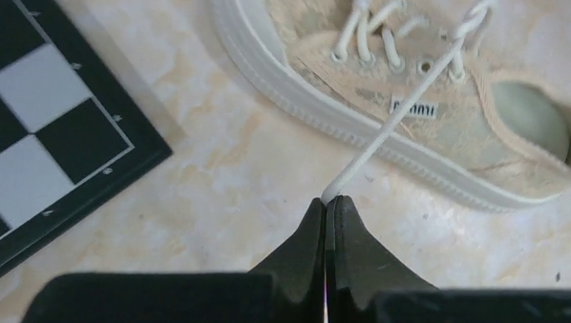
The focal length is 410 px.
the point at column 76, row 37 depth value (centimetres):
24
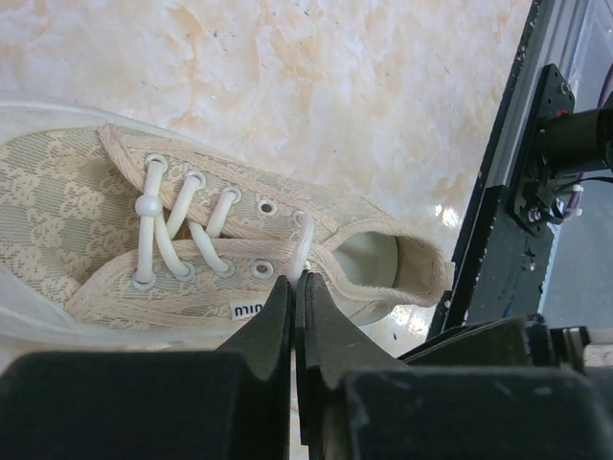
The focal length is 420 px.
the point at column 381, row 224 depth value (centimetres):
20
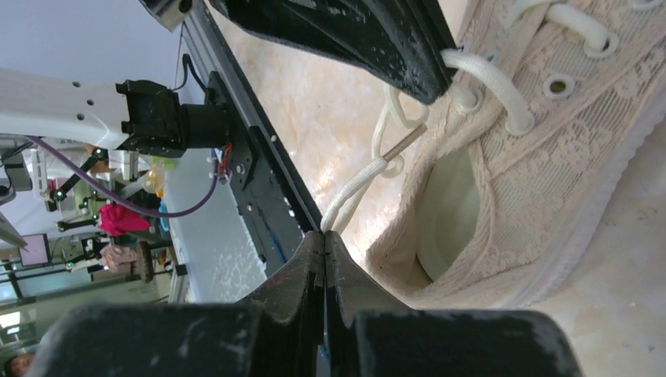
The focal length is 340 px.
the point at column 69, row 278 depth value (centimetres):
337
